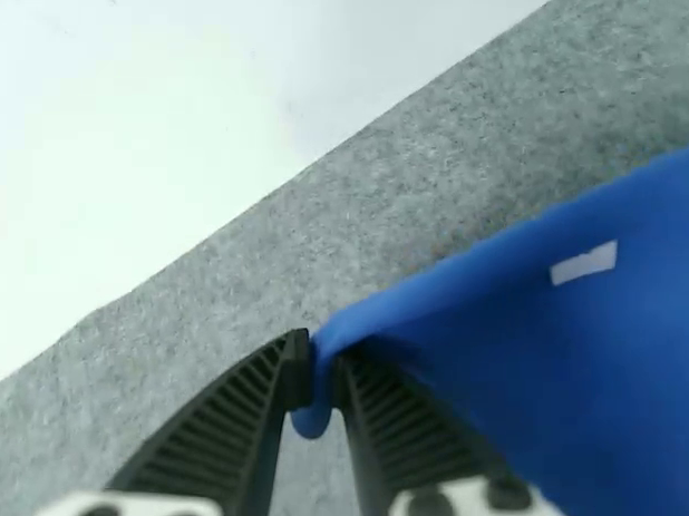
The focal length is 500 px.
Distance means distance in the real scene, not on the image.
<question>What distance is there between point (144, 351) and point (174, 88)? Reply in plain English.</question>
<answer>They're about 0.141 metres apart.</answer>
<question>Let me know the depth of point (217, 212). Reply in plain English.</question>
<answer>About 0.286 metres from the camera.</answer>
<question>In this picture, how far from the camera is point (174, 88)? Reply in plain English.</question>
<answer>Maybe 0.227 metres.</answer>
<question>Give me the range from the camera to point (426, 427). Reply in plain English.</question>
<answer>It's roughly 0.094 metres from the lens.</answer>
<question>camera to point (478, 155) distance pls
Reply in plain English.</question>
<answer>Approximately 0.245 metres.</answer>
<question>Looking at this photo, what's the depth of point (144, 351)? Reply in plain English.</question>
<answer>Depth: 0.278 metres.</answer>
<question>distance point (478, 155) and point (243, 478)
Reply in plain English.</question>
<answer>Roughly 0.201 metres.</answer>
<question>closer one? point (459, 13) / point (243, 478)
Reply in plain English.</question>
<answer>Point (243, 478) is nearer the lens.</answer>
